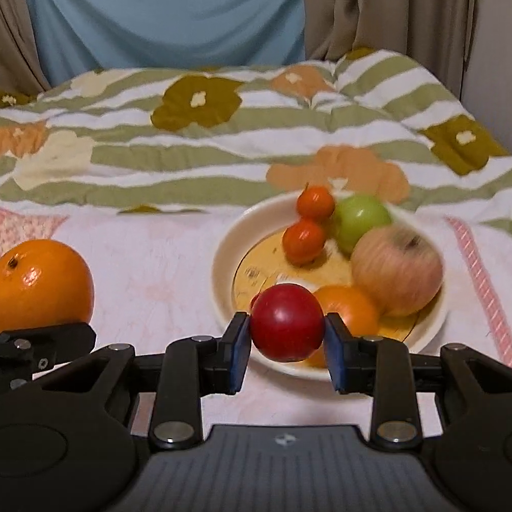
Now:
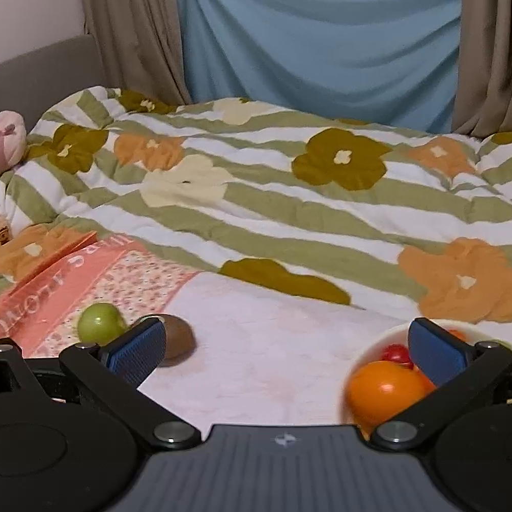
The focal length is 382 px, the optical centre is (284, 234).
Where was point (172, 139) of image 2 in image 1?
[36, 123]
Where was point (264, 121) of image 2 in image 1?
[120, 86]
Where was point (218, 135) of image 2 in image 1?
[78, 109]
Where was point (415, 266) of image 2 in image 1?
[285, 179]
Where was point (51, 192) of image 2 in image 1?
out of view
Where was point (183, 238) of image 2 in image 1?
[60, 209]
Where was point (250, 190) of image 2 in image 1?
[115, 148]
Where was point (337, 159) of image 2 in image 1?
[194, 102]
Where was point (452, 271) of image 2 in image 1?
[323, 176]
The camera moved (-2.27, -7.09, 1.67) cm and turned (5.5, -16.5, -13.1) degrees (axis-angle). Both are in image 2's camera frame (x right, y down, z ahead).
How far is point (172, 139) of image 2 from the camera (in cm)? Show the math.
In image 1: (36, 123)
Lens distortion: too large to triangulate
Depth by eye: about 112.1 cm
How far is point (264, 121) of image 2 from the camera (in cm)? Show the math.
In image 1: (120, 86)
Lens distortion: too large to triangulate
Depth by eye: about 117.1 cm
